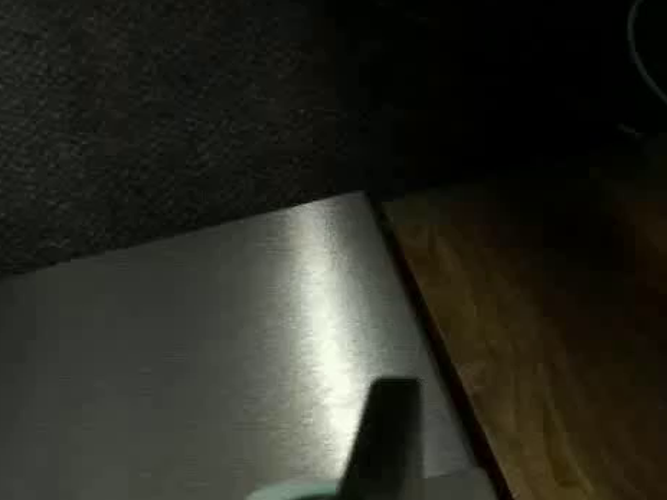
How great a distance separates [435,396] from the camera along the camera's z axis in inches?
27.14

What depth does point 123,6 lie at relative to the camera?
1.168 metres

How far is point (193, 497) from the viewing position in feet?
2.146

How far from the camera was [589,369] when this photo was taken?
2.277 feet

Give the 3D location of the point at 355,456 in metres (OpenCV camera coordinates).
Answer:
(0.003, 0.026, 0.134)

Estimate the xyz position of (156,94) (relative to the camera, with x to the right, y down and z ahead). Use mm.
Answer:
(-185, -166, 1199)

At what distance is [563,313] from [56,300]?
54.1 cm

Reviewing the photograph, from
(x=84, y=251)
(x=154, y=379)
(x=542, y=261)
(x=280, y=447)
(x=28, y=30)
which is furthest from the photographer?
(x=84, y=251)

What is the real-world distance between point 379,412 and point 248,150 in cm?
109.4

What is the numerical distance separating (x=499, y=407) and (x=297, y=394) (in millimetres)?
152

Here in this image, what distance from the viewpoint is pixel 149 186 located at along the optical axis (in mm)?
1230

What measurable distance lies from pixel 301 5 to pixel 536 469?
28.26 inches

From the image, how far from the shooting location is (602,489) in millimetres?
558

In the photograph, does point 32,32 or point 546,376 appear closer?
point 546,376

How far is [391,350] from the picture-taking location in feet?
2.553

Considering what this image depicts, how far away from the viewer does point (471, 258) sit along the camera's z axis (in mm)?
950

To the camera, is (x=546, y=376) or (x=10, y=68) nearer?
(x=546, y=376)

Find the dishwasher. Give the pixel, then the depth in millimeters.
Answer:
(151, 392), 822 millimeters
